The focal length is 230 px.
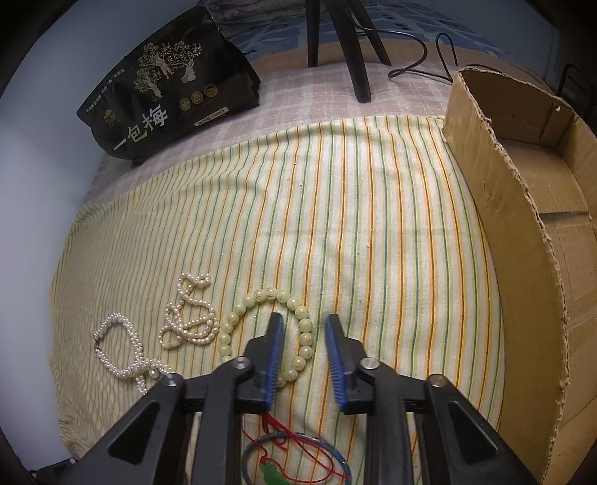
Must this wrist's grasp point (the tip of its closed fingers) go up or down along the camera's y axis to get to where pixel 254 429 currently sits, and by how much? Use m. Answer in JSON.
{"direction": "down", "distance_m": 0.067}

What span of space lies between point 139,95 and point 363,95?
0.263 meters

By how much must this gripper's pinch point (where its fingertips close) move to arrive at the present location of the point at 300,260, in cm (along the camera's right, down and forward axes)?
(-0.1, -3.6, 1.0)

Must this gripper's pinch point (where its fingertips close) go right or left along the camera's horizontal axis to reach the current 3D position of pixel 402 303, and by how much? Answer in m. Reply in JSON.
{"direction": "right", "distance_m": 0.053}

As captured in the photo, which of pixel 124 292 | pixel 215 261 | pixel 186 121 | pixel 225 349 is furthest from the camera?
pixel 186 121

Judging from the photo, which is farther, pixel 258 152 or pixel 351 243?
pixel 258 152

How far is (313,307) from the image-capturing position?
127 mm

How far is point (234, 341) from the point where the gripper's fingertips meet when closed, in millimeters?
45

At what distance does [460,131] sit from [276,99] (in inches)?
7.97

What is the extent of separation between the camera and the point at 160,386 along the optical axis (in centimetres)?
5.9

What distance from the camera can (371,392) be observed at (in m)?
0.064

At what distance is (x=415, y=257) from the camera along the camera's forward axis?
12.0 cm

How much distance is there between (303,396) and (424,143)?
19.3cm

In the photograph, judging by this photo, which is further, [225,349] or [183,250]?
[183,250]

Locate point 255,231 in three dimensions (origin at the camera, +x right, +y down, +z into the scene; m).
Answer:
(-0.031, -0.019, 0.155)

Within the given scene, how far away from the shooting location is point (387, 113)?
0.166 meters

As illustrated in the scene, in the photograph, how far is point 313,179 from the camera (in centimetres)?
15.6

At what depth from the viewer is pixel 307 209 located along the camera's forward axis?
0.150 m

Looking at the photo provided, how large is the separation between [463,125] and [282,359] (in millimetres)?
175

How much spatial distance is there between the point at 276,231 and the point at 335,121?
0.107 meters

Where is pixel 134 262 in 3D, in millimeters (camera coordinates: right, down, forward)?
(-168, 3, 188)

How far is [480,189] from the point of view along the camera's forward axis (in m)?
0.099

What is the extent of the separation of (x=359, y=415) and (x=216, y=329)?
10.2 centimetres

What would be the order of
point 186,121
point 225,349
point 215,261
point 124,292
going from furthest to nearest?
point 186,121 → point 124,292 → point 215,261 → point 225,349

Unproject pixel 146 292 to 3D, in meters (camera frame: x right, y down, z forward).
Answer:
(-0.137, 0.030, 0.170)

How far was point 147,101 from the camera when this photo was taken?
0.183m

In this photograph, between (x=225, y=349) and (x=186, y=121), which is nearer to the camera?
(x=225, y=349)
